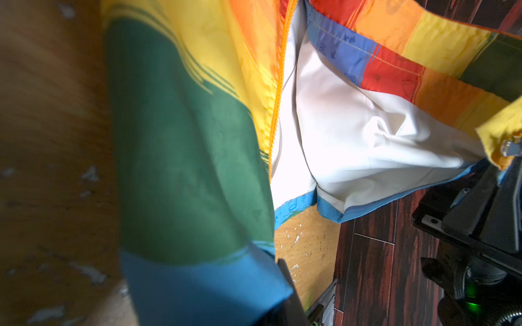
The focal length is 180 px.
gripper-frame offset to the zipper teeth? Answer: right: 0.8 cm; up: 6.0 cm; forward: 9.9 cm
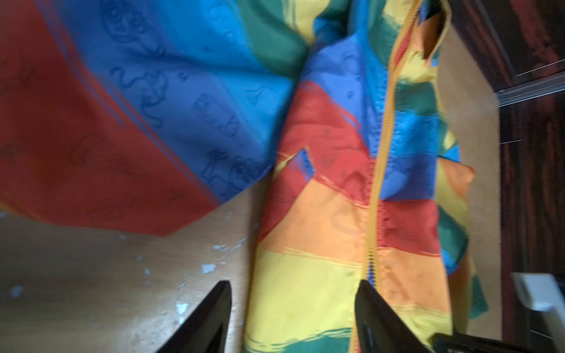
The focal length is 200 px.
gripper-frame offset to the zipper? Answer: right: 14.4 cm; up: 12.0 cm; forward: 23.1 cm
